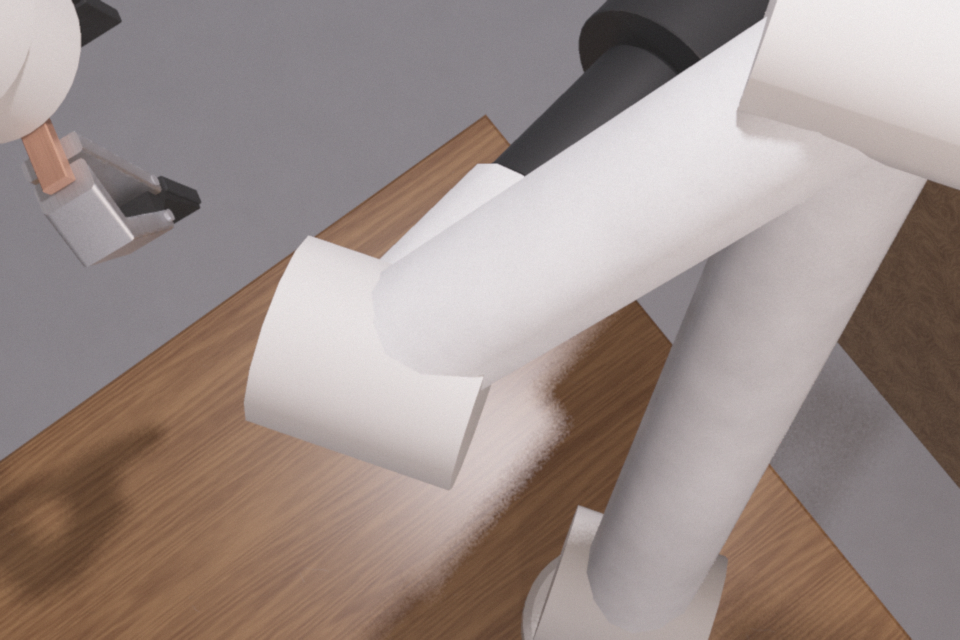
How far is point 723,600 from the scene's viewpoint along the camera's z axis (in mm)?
898

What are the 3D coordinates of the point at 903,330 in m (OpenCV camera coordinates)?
(0.379, 0.009, 1.560)

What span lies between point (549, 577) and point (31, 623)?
266 millimetres

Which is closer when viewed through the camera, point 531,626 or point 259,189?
point 531,626

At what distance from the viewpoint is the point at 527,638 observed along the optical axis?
0.860 meters

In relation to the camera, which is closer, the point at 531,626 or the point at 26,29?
the point at 26,29

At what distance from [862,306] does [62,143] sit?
1.125 metres

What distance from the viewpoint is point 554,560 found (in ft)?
2.855

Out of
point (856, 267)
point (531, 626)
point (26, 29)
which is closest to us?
point (856, 267)

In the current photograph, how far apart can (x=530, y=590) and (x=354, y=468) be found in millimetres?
116

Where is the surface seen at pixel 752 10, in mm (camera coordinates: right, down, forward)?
(91, -103, 580)

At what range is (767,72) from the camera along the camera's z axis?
1.391 feet

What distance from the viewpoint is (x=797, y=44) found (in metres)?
0.418

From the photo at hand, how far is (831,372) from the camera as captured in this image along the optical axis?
172.0 centimetres

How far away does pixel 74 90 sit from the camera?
1.782m

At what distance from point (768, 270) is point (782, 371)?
0.163 ft

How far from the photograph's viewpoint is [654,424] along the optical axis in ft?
1.968

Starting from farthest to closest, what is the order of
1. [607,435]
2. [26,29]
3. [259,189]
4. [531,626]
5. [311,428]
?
1. [259,189]
2. [607,435]
3. [531,626]
4. [26,29]
5. [311,428]

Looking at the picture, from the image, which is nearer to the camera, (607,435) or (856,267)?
(856,267)

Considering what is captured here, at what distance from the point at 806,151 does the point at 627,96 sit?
0.137 metres

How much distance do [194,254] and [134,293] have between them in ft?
0.232

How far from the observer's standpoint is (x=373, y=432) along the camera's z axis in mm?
516

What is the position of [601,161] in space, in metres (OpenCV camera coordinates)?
(0.033, -0.043, 0.468)
